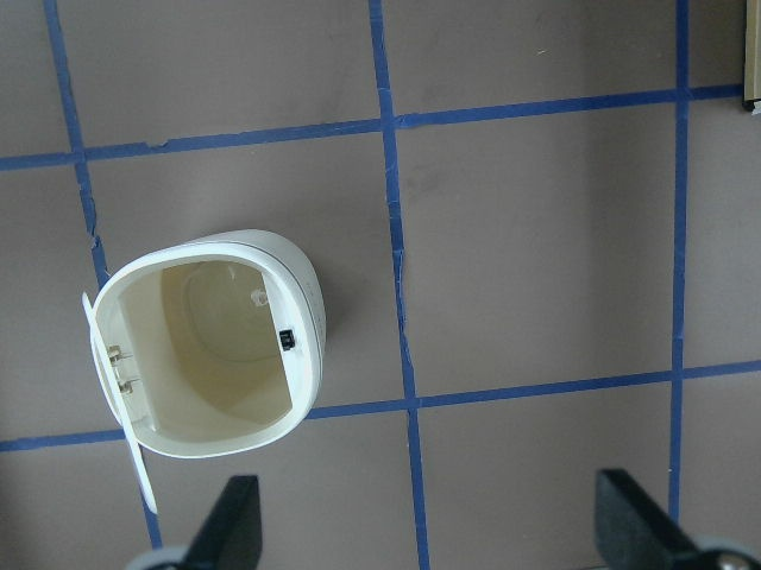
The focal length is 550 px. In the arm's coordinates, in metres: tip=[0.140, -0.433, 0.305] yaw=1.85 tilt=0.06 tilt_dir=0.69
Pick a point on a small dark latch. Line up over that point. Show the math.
Small dark latch: at (287, 340)
Spot straight below the gripper: (389, 300)
Gap right in the picture ≈ -0.065 m
Gap up in the picture ≈ 0.002 m
Picture right, in the arm's axes = (cos(yaw), sin(yaw)) = (cos(1.85), sin(1.85)) = (-0.276, 0.961)
Picture up, in the arm's axes = (-sin(yaw), cos(yaw)) = (-0.961, -0.276)
Move = gap right × picture right + gap up × picture up = -0.065 × (-0.276, 0.961) + 0.002 × (-0.961, -0.276) = (0.016, -0.063) m
New position = tip + move = (0.140, -0.433) + (0.016, -0.063) = (0.156, -0.496) m
Length of the move = √(0.016² + (-0.063)²) = 0.065 m
Lined up before the move (within 0.02 m)? 0.065 ≥ 0.02, so no
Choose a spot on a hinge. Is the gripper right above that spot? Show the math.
Hinge: at (115, 361)
Spot straight below the gripper: (389, 300)
Gap right in the picture ≈ -0.165 m
Gap up in the picture ≈ -0.007 m
Picture right, in the arm's axes = (cos(yaw), sin(yaw)) = (cos(1.85), sin(1.85)) = (-0.276, 0.961)
Picture up, in the arm's axes = (-sin(yaw), cos(yaw)) = (-0.961, -0.276)
Move = gap right × picture right + gap up × picture up = -0.165 × (-0.276, 0.961) + (-0.007) × (-0.961, -0.276) = (0.052, -0.157) m
New position = tip + move = (0.140, -0.433) + (0.052, -0.157) = (0.192, -0.590) m
Length of the move = √(0.052² + (-0.157)²) = 0.165 m
Lined up (within 0.02 m)? 0.165 ≥ 0.02, so no
